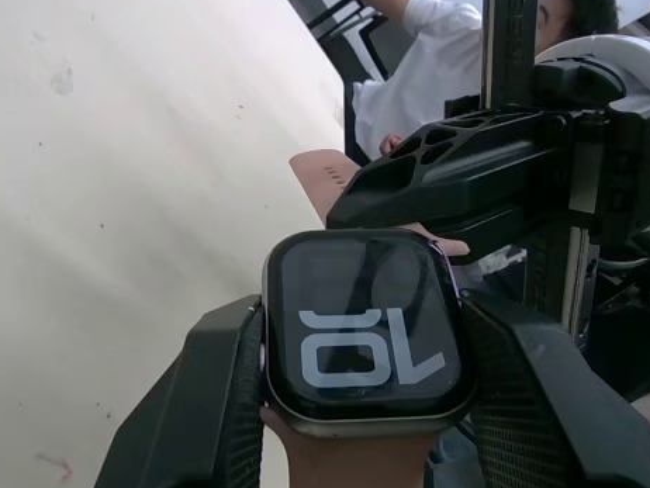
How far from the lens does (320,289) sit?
0.10 metres

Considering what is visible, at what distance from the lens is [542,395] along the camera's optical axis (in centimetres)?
6.5

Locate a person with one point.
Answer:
(434,31)

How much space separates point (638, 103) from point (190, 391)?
0.433ft

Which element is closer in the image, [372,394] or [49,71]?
[372,394]

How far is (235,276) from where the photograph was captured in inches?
10.10

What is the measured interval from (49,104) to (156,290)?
79 millimetres

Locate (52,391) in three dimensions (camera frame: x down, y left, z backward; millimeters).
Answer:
(41, 75, -149)

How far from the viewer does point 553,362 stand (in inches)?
2.75

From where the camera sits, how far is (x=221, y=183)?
0.938ft

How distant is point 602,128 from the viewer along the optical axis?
0.14 m

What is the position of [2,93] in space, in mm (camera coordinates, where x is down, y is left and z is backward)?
(-51, 109, -185)

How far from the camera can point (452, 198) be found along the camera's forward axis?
0.404ft

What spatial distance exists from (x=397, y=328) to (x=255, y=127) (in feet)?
0.94

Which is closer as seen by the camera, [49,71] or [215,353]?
[215,353]

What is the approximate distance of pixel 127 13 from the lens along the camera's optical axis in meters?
0.28

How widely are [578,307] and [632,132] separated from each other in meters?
0.05

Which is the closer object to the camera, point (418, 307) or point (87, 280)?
point (418, 307)
